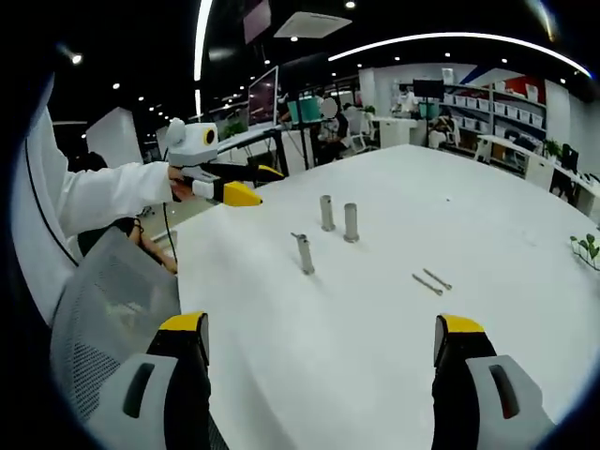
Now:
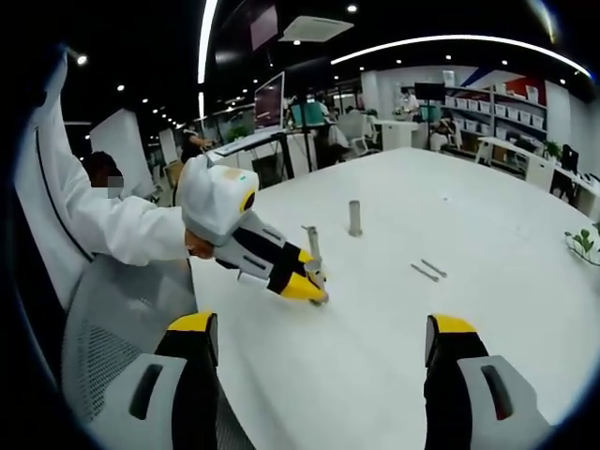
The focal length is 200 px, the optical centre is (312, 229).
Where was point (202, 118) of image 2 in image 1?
[198, 116]
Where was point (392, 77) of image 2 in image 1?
[390, 74]
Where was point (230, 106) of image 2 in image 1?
[226, 103]
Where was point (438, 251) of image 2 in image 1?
[441, 259]
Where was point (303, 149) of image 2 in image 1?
[298, 146]
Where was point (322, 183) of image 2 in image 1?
[317, 182]
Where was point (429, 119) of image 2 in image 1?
[428, 116]
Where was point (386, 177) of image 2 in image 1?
[385, 176]
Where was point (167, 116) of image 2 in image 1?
[163, 114]
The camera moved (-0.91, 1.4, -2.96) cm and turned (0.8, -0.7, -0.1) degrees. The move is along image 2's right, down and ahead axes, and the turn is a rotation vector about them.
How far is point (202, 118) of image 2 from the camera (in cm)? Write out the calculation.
Match in image 1: (198, 116)
Lens distortion: too large to triangulate
Depth by eye: about 403.2 cm
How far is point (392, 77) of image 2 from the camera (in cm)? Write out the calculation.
Match in image 1: (390, 74)
Lens distortion: too large to triangulate
Depth by eye: about 411.7 cm
